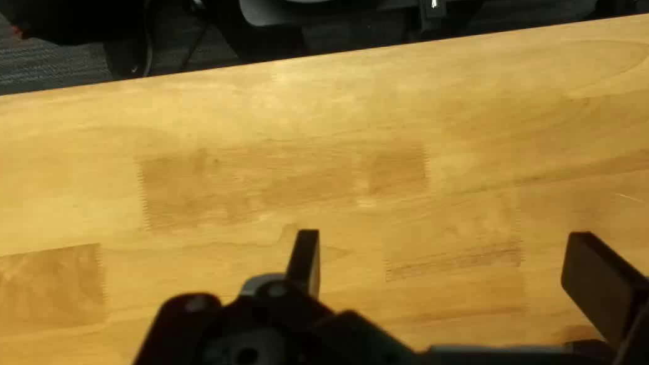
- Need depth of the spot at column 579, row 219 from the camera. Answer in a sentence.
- Seen from the camera, the spot at column 579, row 219 lies at a depth of 43 cm.
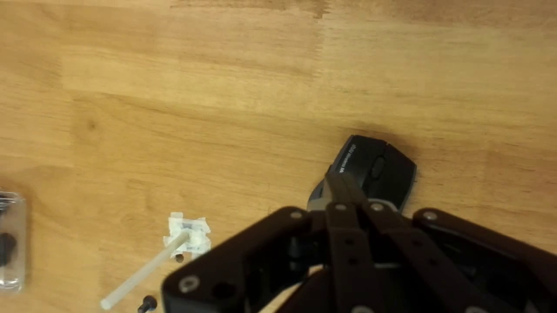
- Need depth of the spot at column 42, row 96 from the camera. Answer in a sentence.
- Seen from the camera, the spot at column 42, row 96 lies at a depth of 32 cm.
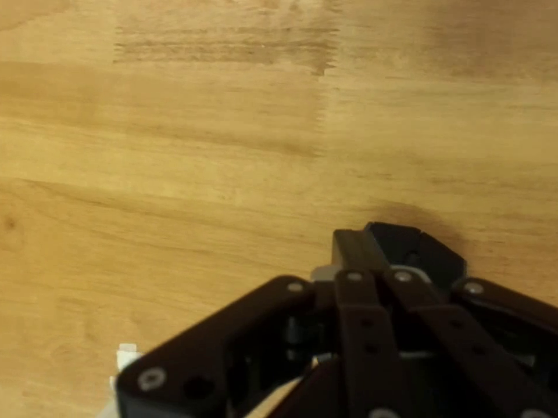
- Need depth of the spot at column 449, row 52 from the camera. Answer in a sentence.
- Seen from the camera, the spot at column 449, row 52 lies at a depth of 22 cm.
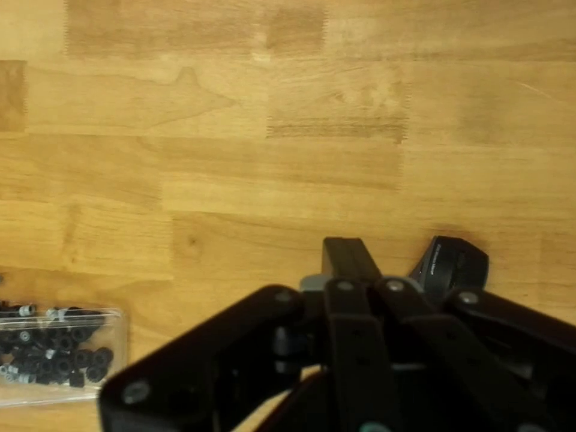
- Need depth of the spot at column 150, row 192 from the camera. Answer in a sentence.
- Seen from the camera, the spot at column 150, row 192 lies at a depth of 47 cm.
